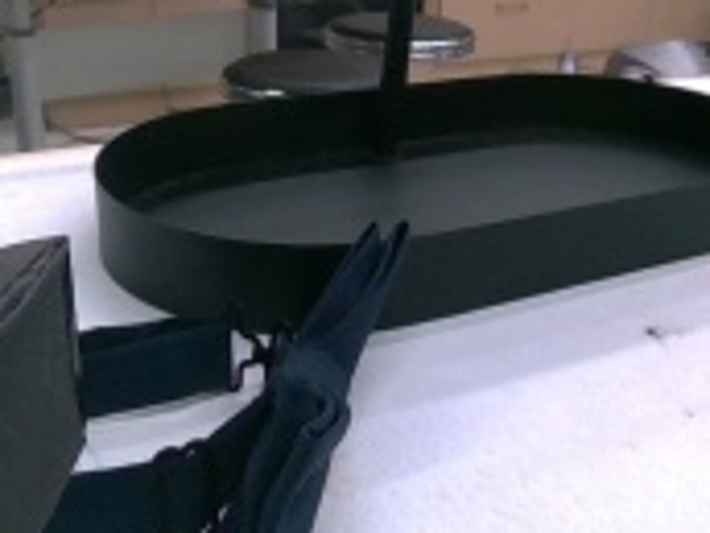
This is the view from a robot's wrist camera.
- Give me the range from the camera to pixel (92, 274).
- Approx. 12.0 in.
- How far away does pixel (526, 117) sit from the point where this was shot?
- Approx. 18.1 in.
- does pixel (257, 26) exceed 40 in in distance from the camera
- Yes.
